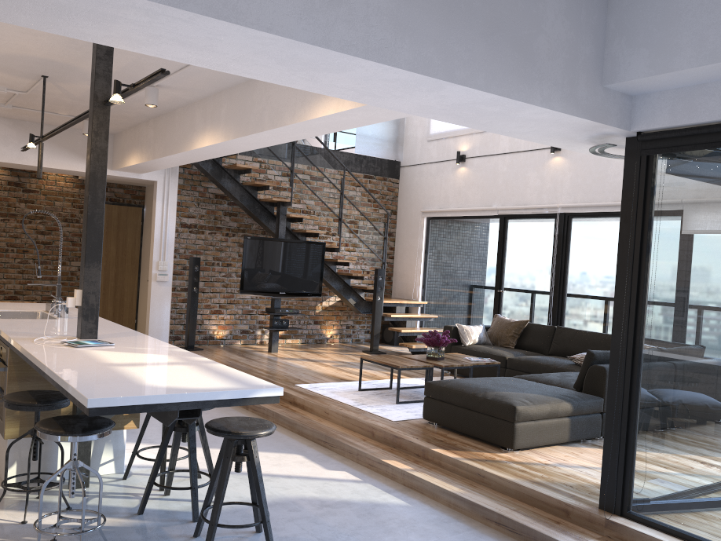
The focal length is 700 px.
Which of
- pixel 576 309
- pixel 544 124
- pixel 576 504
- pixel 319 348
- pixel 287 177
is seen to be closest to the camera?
pixel 544 124

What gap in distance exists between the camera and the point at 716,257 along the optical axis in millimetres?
3400

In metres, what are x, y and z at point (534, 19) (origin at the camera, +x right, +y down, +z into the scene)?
(0.80, -1.15, 3.19)

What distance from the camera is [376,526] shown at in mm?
3898

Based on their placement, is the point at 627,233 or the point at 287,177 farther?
the point at 287,177

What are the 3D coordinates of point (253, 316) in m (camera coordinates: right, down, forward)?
(-1.53, 0.66, 9.95)

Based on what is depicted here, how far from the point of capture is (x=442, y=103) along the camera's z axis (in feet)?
10.8

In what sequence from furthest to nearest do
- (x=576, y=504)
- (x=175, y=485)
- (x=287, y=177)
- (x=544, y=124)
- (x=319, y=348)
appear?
(x=319, y=348)
(x=287, y=177)
(x=175, y=485)
(x=576, y=504)
(x=544, y=124)

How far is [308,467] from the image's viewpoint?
492cm

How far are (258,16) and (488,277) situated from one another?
7613mm

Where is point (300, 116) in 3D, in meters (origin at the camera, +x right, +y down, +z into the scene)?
(-0.42, -1.07, 4.86)

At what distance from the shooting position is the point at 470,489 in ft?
14.2

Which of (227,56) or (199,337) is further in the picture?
(199,337)

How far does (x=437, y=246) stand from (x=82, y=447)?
712 cm

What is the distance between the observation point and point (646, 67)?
10.8 ft

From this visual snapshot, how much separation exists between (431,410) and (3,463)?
3047mm

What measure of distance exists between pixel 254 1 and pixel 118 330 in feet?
9.67

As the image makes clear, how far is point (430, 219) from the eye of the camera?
10730 millimetres

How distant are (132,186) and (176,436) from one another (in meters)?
7.34

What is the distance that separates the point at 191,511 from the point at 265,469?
0.91 m

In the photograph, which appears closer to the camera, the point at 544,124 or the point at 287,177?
the point at 544,124

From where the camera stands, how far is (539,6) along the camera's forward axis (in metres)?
3.21

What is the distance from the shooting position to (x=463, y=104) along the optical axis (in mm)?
3303
